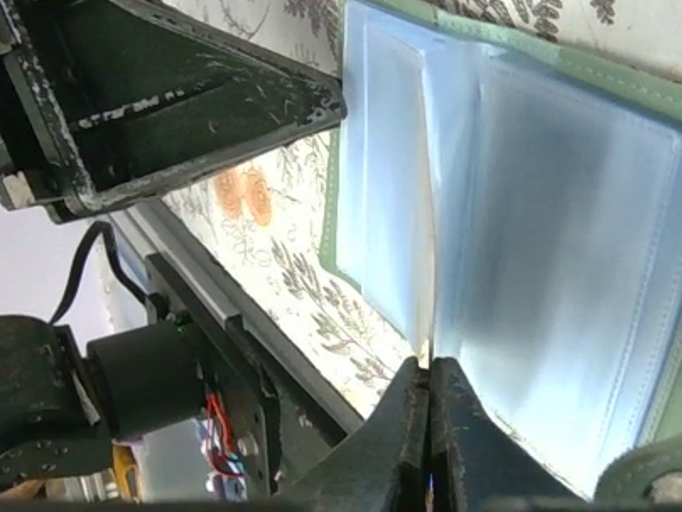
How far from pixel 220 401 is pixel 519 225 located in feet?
0.977

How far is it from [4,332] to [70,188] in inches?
8.28

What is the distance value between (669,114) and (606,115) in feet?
0.049

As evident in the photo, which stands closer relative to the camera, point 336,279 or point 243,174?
point 336,279

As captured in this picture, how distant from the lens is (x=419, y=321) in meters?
0.232

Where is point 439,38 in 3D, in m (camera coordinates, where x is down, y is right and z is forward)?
(-0.058, 0.027, 0.194)

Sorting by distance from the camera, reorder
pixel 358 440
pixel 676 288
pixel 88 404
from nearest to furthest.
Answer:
1. pixel 358 440
2. pixel 676 288
3. pixel 88 404

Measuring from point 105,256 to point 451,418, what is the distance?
1.979 ft

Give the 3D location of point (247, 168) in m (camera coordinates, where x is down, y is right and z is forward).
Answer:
(-0.040, -0.042, 0.349)

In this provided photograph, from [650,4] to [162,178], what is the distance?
0.492 ft

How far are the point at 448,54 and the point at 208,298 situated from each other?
28.3 cm

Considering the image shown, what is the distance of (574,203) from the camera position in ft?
0.537

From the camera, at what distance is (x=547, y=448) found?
0.628 feet

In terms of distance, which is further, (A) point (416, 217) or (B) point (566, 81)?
(A) point (416, 217)

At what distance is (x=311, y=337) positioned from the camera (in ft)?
1.072

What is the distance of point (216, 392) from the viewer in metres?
0.441

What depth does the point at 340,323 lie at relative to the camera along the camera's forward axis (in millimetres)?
297

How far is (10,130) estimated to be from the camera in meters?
0.228

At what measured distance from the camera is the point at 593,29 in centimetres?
15.2

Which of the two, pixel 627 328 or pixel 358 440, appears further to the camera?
pixel 627 328

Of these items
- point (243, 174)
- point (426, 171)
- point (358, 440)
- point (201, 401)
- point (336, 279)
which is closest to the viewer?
point (358, 440)

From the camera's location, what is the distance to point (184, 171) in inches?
9.15

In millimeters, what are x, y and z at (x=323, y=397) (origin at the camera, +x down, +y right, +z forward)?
(65, -7, 334)
